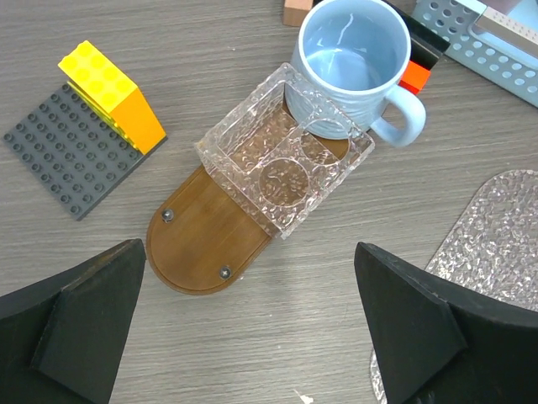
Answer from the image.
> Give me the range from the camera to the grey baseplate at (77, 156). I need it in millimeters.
Approximately 380 millimeters
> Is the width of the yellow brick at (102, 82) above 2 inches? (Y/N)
N
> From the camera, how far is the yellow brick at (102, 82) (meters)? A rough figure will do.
Approximately 0.29 meters
